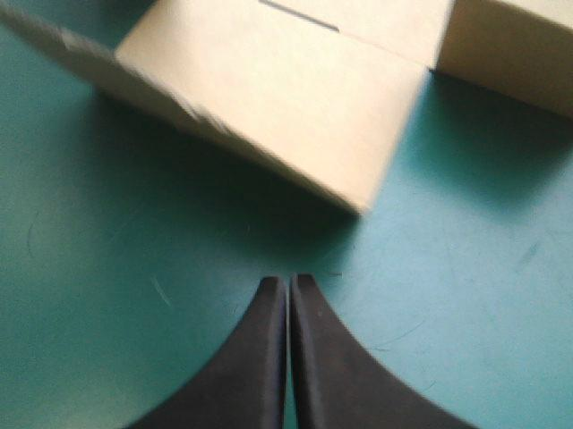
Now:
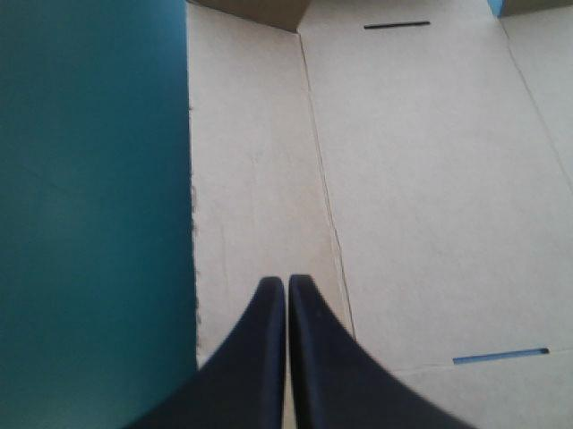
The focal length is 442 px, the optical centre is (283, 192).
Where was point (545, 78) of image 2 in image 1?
out of view
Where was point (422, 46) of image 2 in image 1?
out of view
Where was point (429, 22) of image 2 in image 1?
out of view
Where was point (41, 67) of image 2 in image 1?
out of view
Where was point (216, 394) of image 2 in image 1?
on the gripper
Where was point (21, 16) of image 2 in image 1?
out of view
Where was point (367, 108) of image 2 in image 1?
out of view
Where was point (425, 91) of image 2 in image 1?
out of view
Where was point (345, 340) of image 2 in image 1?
on the gripper
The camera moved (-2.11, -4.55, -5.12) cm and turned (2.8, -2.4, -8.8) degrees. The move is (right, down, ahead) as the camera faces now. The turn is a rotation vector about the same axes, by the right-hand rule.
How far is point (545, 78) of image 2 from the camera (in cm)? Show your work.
Same point in image 1: out of view, so can't triangulate
Depth by eye ≈ 36.6 cm
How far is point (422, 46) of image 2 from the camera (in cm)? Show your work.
Same point in image 1: out of view, so can't triangulate
Depth by eye ≈ 38.2 cm
